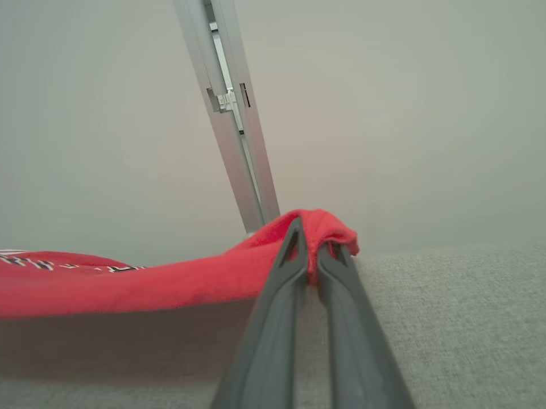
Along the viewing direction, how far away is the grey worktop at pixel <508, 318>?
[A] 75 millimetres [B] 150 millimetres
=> [B] 150 millimetres
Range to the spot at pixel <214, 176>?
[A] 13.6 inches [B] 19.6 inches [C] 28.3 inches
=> [B] 19.6 inches
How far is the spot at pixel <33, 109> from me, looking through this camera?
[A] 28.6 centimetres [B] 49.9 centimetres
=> [B] 49.9 centimetres
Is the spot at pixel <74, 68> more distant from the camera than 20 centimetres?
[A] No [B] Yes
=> [B] Yes
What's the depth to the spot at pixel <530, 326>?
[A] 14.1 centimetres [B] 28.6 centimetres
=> [A] 14.1 centimetres
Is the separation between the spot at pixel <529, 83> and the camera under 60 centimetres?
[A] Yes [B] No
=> [A] Yes
